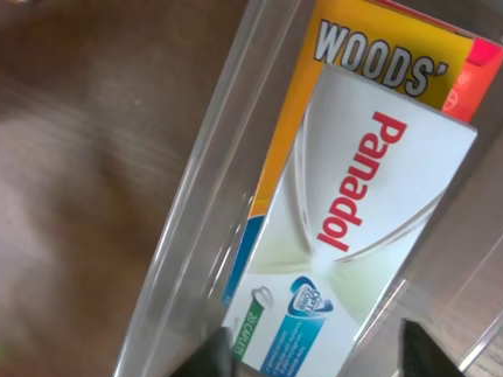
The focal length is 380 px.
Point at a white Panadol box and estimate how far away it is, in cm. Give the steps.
Pixel: (379, 149)
Opposite edges: (271, 205), (400, 266)
Size in pixels = √((400 - 271)² + (266 - 205)²) = 143 px
Actual size ≈ 4.9 cm
Distance from the camera = focal length × actual size / size in pixels = 380 × 4.9 / 143 = 13.0 cm
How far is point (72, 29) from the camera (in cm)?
24.5
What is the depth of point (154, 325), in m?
0.31
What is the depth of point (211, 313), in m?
0.29
